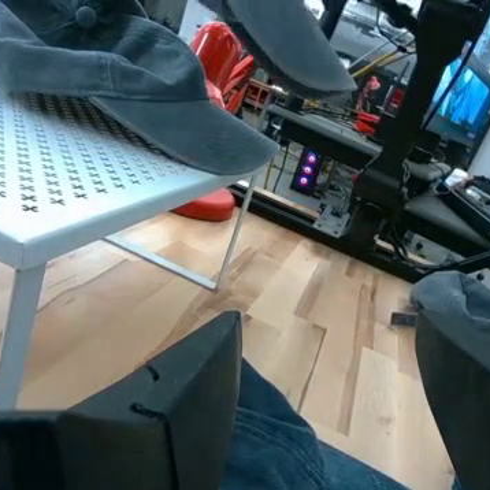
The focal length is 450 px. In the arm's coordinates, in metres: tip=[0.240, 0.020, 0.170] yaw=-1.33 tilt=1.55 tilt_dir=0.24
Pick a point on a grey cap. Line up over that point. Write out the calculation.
Grey cap: pixel (108, 69)
Where the gripper would land: below the image
Error right in the image ~ -0.158 m
Error up in the image ~ 0.253 m
Image right, in the arm's axes = (cos(yaw), sin(yaw)) = (cos(-1.33), sin(-1.33)) = (0.238, -0.971)
Image up, in the arm's axes = (-sin(yaw), cos(yaw)) = (0.971, 0.238)
Move = error right * image right + error up * image up = -0.158 * (0.238, -0.971) + 0.253 * (0.971, 0.238) = (0.208, 0.214) m
New position = tip + move = (0.240, 0.020) + (0.208, 0.214) = (0.448, 0.234) m
Length of the move = sqrt(0.208**2 + 0.214**2) = 0.298 m
Lined up to begin with (within 0.02 m)? 0.298 >= 0.02, so no
